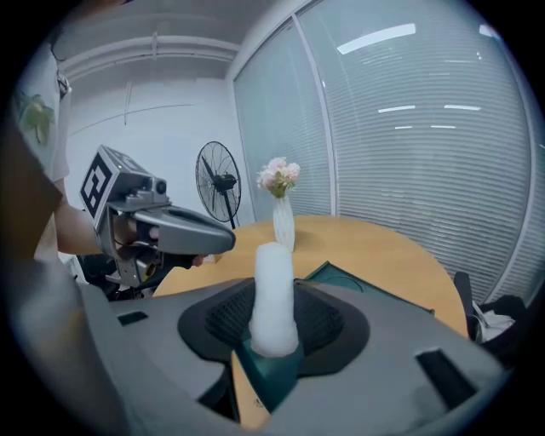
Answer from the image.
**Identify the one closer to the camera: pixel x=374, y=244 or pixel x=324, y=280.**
Looks like pixel x=324, y=280.

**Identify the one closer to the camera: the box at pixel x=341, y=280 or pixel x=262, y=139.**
Looks like the box at pixel x=341, y=280.

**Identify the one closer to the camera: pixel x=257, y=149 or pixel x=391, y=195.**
Looks like pixel x=391, y=195.

